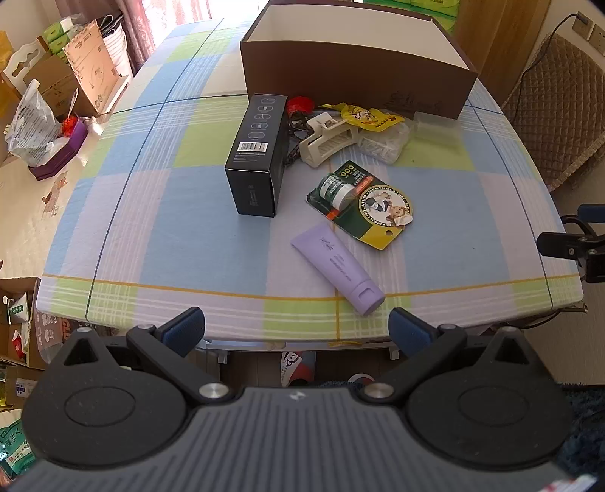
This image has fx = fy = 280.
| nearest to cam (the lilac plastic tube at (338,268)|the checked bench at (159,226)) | The lilac plastic tube |
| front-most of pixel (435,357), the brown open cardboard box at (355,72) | Pixel (435,357) |
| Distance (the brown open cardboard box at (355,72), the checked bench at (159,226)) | 33.1 cm |
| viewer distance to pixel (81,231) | 31.5 cm |
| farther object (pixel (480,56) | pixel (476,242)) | Pixel (480,56) |
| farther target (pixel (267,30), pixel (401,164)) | Pixel (267,30) |
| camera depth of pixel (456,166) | 35.3 cm |
